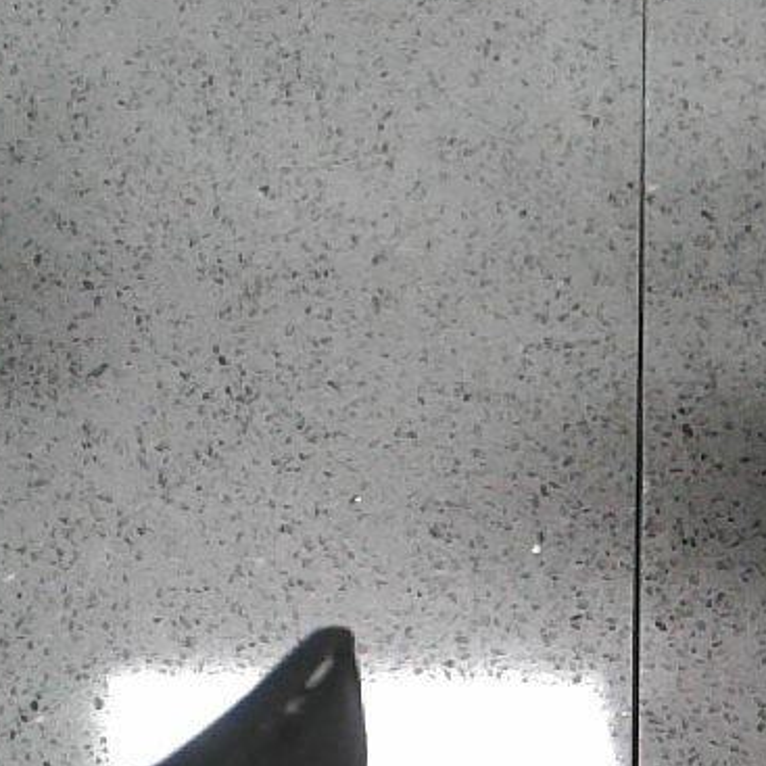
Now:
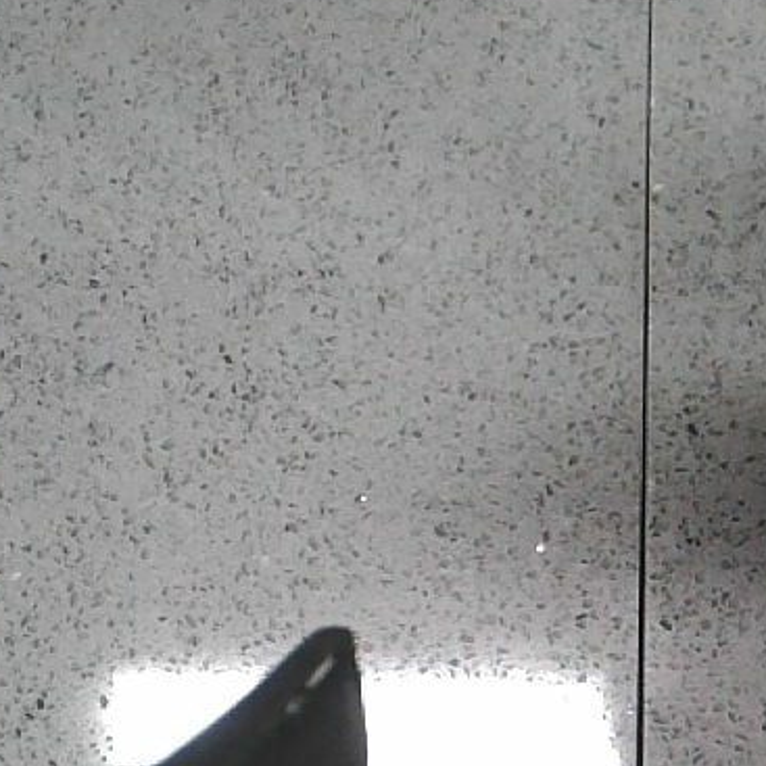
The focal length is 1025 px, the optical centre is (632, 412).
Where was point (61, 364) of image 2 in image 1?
[55, 365]
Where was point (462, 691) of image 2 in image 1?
[457, 692]
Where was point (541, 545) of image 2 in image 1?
[536, 546]
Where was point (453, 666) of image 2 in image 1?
[448, 668]
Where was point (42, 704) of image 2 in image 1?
[37, 706]
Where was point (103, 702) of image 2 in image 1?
[97, 704]
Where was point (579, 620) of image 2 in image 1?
[574, 621]
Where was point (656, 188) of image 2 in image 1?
[651, 189]
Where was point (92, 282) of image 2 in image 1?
[87, 284]
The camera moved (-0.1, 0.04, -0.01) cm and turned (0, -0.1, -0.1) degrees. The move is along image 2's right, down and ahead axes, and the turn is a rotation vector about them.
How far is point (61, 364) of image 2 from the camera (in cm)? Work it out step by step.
Same point in image 1: (55, 365)
Lens distortion: small
Without the rotation = (55, 365) rotated by (0, 0.1, 0.1) degrees = (57, 364)
Disparity in x = 57 - 61 = -4 px, too small to triangulate
Depth ≈ 29.7 cm
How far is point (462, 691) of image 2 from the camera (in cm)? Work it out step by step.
Same point in image 1: (457, 692)
Lens distortion: small
Without the rotation = (457, 692) rotated by (0, 0.1, 0.1) degrees = (458, 692)
Disparity in x = 458 - 462 = -4 px, too small to triangulate
Depth ≈ 28.8 cm
